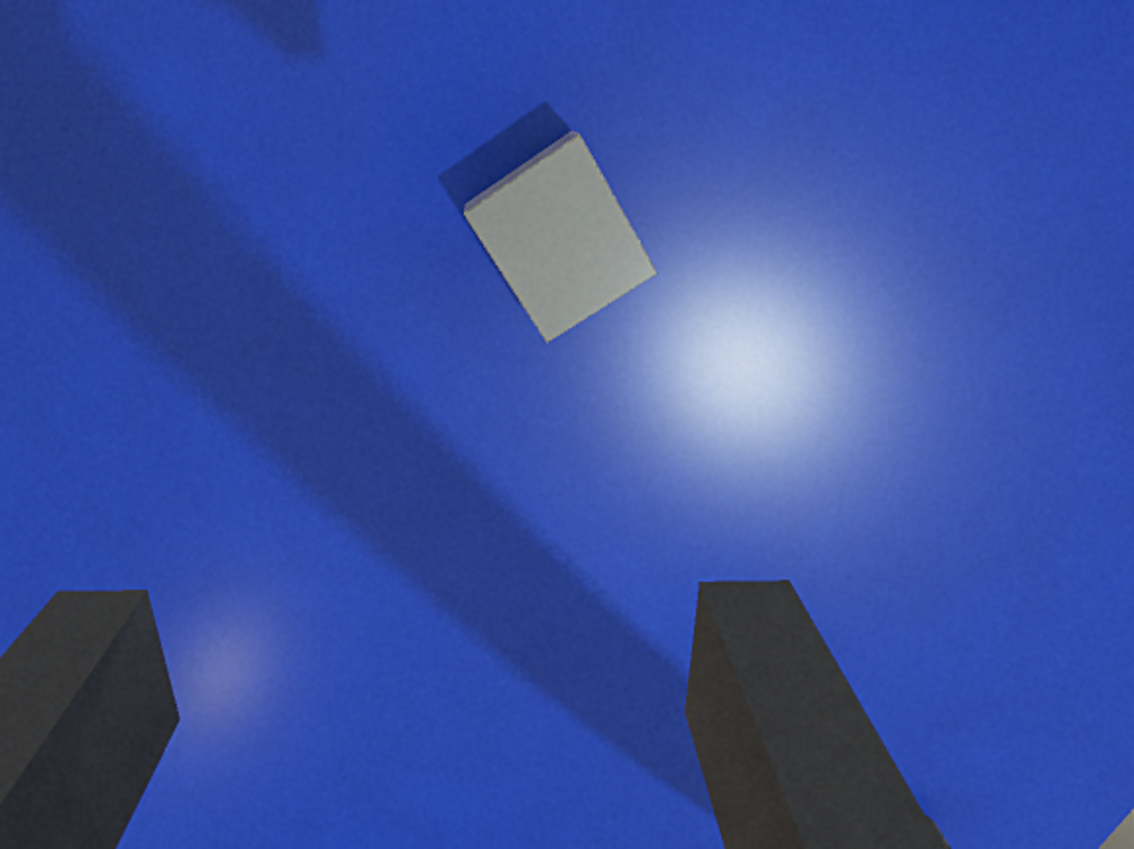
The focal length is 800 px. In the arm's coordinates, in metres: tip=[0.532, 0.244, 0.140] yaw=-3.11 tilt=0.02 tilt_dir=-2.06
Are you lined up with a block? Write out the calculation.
Block: at (559, 236)
Spot straight below the gripper: (469, 277)
Offset right in the picture ≈ 0.033 m
Offset up in the picture ≈ 0.019 m
Picture right, in the arm's axes = (cos(yaw), sin(yaw)) = (cos(-3.11), sin(-3.11)) = (-1.000, -0.032)
Picture up, in the arm's axes = (-sin(yaw), cos(yaw)) = (0.032, -1.000)
Move = offset right * picture right + offset up * picture up = 0.033 * (-1.000, -0.032) + 0.019 * (0.032, -1.000) = (-0.032, -0.020) m
Target = tip + move = (0.532, 0.244) + (-0.032, -0.020) = (0.500, 0.224) m
Length of the move = sqrt((-0.032)^2 + (-0.020)^2) = 0.038 m
Lined up (within 0.02 m)? 0.038 >= 0.02, so no
